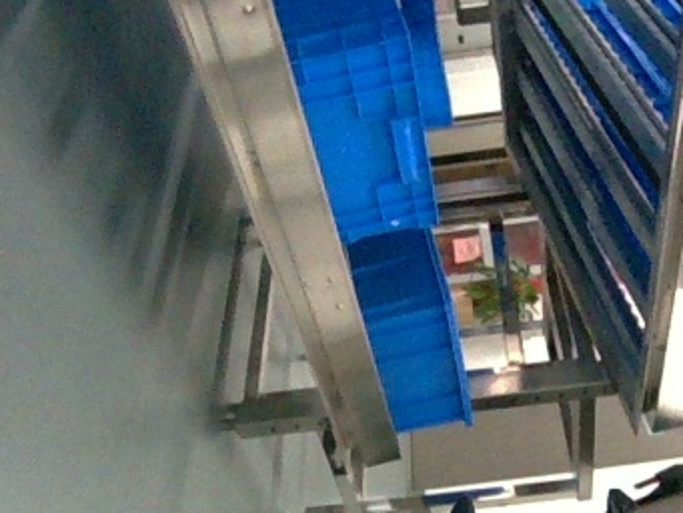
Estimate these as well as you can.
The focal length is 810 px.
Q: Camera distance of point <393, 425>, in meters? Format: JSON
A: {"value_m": 1.48}
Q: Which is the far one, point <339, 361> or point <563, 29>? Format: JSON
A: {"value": "point <563, 29>"}
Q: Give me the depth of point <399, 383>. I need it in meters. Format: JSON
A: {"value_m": 1.43}
